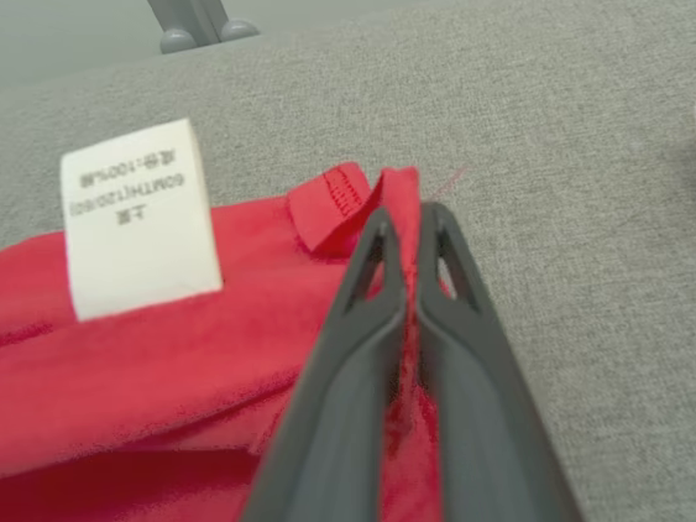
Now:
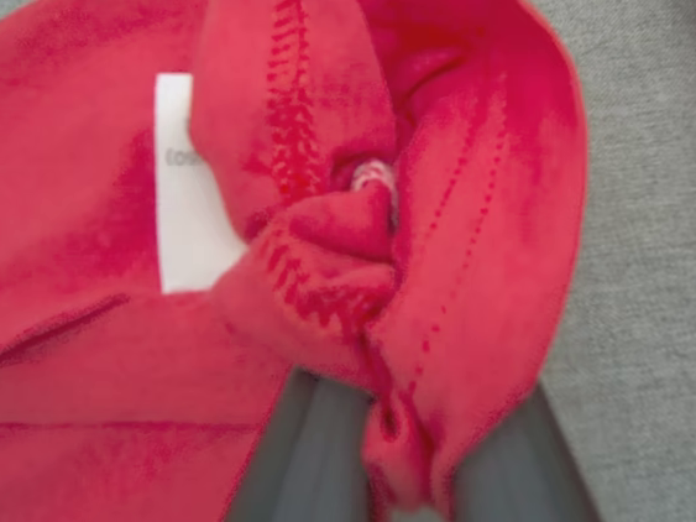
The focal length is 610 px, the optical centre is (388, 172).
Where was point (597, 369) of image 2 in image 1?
[659, 504]
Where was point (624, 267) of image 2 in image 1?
[674, 410]
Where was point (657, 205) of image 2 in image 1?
out of view
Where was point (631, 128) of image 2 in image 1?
[666, 287]
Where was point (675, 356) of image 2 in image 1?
out of view
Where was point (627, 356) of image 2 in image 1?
[685, 492]
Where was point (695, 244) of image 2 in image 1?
out of view
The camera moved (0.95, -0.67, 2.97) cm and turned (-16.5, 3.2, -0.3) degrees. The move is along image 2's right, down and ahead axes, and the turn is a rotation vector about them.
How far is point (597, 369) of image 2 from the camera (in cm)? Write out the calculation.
In image 1: (659, 504)
Lens distortion: small
With the camera's turn undone = (659, 504) rotated by (16.5, -3.2, 0.3) degrees = (593, 299)
Parallax in y = 299 − 369 = -70 px
Pixels from centre = 299 − 172 = 127 px
Depth = (focal length × move down − pixels from centre × move ahead) ÷ parallax = (610 × (-0.67) − 127 × 2.97) ÷ (-70) = (-408.7 − 377.19) ÷ (-70) = -785.89 ÷ (-70) = 11.2 cm
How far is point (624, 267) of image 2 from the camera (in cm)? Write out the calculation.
In image 1: (674, 410)
Lens distortion: small
With the camera's turn undone = (674, 410) rotated by (16.5, -3.2, 0.3) degrees = (616, 221)
Parallax in y = 221 − 267 = -46 px
Pixels from centre = 221 − 172 = 49 px
Depth = (focal length × move down − pixels from centre × move ahead) ÷ parallax = (610 × (-0.67) − 49 × 2.97) ÷ (-46) = (-408.7 − 145.53) ÷ (-46) = -554.23 ÷ (-46) = 12.0 cm
